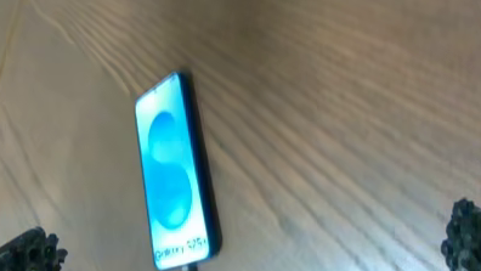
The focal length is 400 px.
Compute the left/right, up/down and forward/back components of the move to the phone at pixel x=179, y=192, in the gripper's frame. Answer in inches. 1.8 inches to the left, 4.9 inches down, 7.4 inches forward
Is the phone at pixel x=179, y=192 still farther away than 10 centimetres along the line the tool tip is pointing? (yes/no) yes
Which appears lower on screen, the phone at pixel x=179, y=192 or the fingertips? the fingertips
